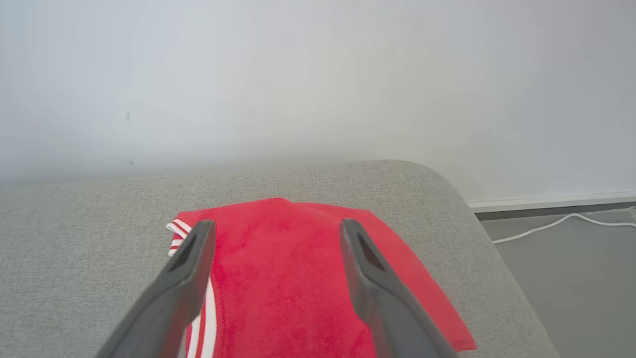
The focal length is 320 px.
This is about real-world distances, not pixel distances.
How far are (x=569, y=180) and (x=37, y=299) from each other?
0.899 metres

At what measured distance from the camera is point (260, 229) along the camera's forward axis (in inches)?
10.25

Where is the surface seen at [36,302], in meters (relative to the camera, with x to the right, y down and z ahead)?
(-0.250, 0.110, 0.245)

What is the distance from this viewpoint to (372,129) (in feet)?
1.640

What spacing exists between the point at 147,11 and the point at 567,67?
1.837 feet

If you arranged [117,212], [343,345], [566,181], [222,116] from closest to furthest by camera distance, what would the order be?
[343,345] < [117,212] < [222,116] < [566,181]

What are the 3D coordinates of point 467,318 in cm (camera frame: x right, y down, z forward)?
(13.3, 12.4, 28.6)

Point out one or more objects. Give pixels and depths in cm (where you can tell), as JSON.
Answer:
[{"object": "white cable", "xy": [618, 224]}, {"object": "garment", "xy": [288, 312], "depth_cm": 21.0}]

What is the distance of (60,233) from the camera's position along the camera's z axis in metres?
0.302

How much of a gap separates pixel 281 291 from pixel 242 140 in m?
0.308

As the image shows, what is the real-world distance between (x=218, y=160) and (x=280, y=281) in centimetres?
32.4

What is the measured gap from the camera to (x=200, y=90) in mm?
413

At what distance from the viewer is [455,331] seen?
0.708 ft

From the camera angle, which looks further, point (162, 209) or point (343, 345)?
point (162, 209)

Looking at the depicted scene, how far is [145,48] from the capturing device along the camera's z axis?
365 millimetres

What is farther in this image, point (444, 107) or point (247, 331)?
point (444, 107)

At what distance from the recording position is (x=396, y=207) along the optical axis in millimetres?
381

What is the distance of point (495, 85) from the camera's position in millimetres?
478
